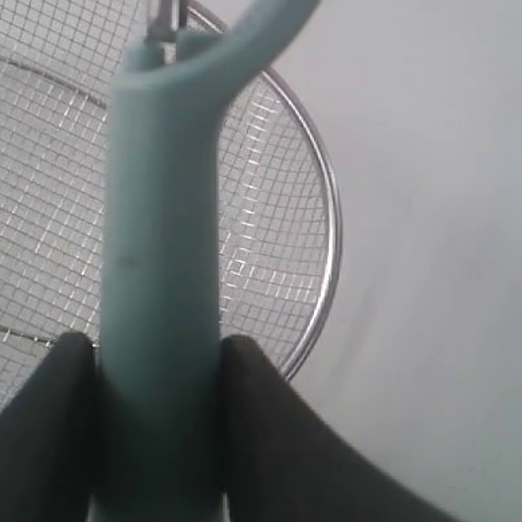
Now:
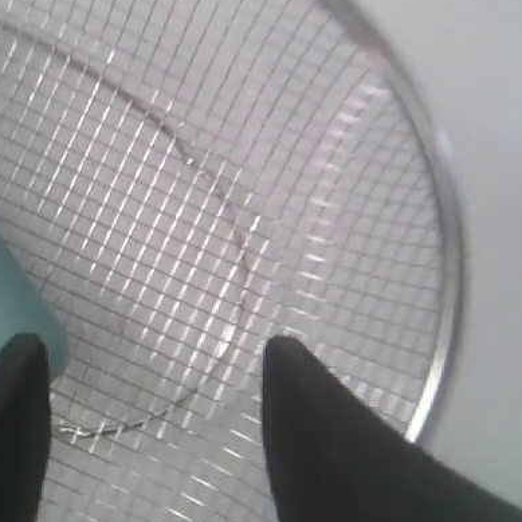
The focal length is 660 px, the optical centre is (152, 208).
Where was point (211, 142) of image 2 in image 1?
hidden
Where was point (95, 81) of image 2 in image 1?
[94, 104]
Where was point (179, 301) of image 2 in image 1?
hidden
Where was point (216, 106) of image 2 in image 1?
hidden
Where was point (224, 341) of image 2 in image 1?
hidden
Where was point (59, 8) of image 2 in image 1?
[71, 58]
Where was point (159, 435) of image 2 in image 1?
hidden
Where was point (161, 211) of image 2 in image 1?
hidden
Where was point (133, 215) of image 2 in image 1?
hidden
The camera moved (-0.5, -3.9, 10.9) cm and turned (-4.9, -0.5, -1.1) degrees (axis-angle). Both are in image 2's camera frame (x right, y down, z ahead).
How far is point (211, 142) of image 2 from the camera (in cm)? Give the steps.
In image 1: hidden, so can't triangulate
Depth ~ 23.0 cm
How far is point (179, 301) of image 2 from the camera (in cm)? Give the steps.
In image 1: hidden, so can't triangulate
Depth ~ 22.7 cm
